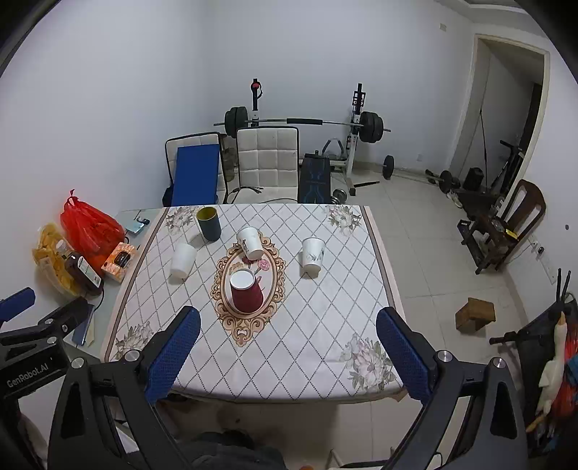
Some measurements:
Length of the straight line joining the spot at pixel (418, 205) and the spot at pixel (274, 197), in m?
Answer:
1.700 m.
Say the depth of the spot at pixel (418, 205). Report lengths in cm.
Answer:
213.2 cm.
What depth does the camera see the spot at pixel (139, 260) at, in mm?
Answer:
678 mm.
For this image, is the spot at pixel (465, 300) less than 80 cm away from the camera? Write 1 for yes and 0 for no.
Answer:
0
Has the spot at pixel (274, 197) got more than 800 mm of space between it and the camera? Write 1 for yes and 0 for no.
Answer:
1
